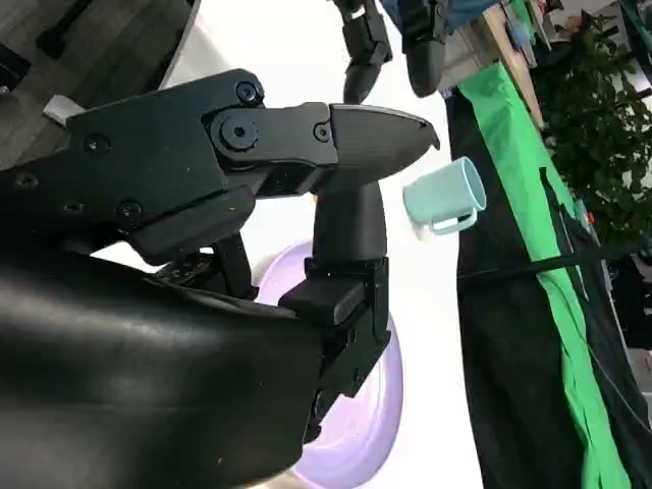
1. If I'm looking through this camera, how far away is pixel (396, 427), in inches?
Roughly 14.1 in
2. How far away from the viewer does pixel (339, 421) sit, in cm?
Roughly 32.3 cm
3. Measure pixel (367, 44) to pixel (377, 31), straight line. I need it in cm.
Roughly 1.1 cm
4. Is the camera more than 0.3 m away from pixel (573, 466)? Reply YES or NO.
YES
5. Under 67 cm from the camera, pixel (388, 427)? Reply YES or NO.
YES
